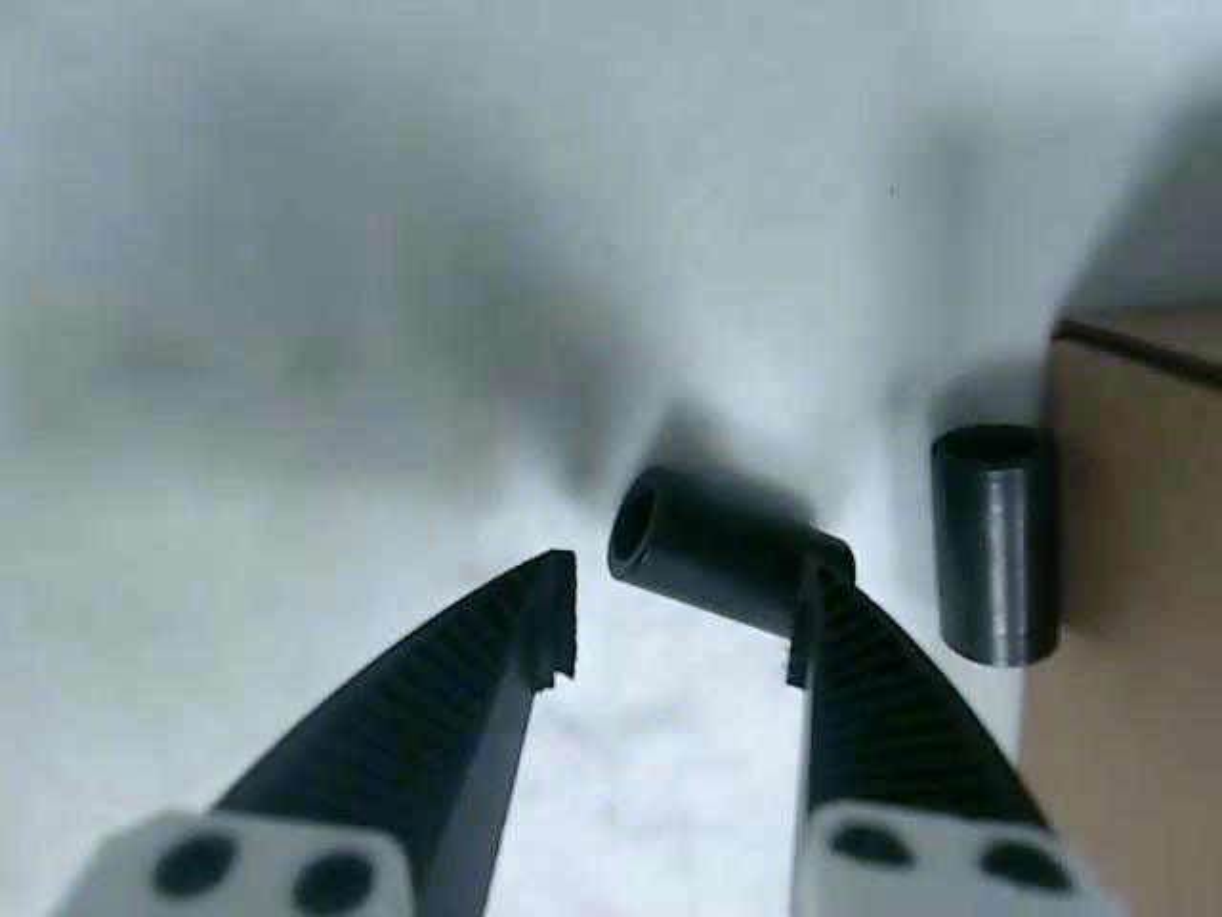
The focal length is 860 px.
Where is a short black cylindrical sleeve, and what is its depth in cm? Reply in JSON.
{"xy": [724, 551], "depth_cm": 14.1}
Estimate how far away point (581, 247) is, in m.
0.13
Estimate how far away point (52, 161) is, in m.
0.12
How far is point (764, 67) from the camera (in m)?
0.12
